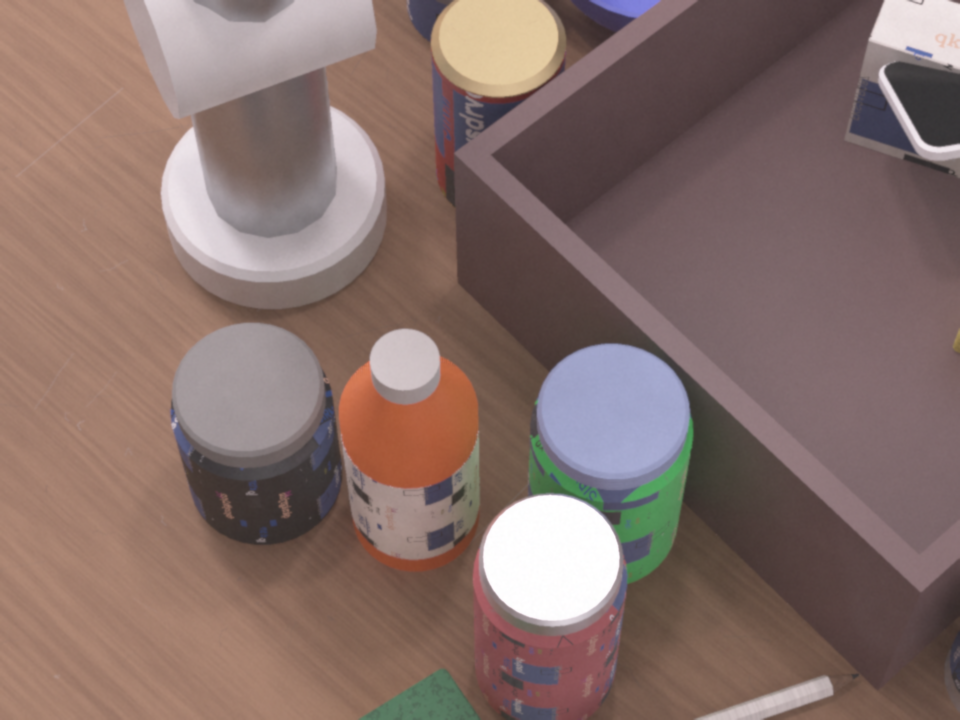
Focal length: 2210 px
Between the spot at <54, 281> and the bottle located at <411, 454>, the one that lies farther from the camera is the spot at <54, 281>.
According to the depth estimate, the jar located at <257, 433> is 39.3 in from the camera.
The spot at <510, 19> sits 42.5 in from the camera.
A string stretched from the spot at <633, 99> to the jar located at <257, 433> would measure 10.6 in.
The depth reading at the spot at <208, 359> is 40.0 in.
